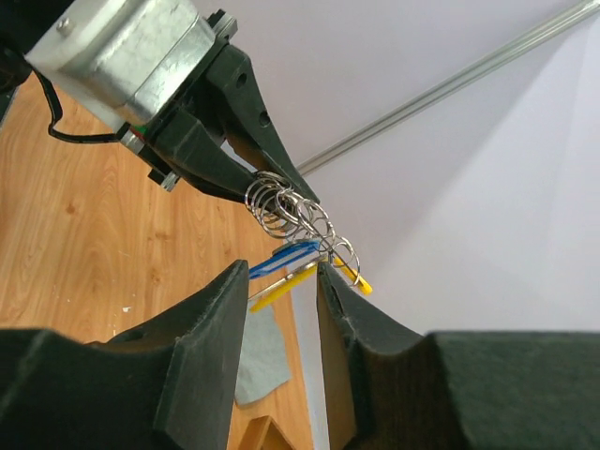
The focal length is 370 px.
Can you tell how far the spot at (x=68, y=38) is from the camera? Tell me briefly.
The spot at (x=68, y=38) lies at roughly 0.105 meters from the camera.
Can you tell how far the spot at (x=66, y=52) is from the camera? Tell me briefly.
The spot at (x=66, y=52) lies at roughly 0.104 meters from the camera.
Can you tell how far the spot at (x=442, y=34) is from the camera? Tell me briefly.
The spot at (x=442, y=34) lies at roughly 0.851 meters from the camera.
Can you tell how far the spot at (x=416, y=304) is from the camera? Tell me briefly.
The spot at (x=416, y=304) lies at roughly 0.808 meters from the camera.
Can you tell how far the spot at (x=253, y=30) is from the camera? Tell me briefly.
The spot at (x=253, y=30) lies at roughly 0.777 meters from the camera.
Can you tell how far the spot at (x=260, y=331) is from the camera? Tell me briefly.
The spot at (x=260, y=331) lies at roughly 0.775 meters from the camera.
